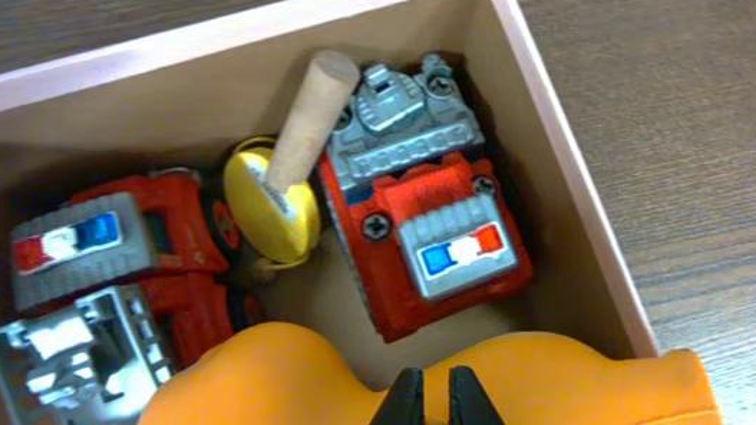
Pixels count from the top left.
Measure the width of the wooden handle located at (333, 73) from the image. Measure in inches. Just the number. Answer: 0.6
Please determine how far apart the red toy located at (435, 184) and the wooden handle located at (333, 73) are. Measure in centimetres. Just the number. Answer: 4.7
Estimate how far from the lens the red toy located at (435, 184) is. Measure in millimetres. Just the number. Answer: 157
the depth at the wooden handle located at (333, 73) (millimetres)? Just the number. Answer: 144
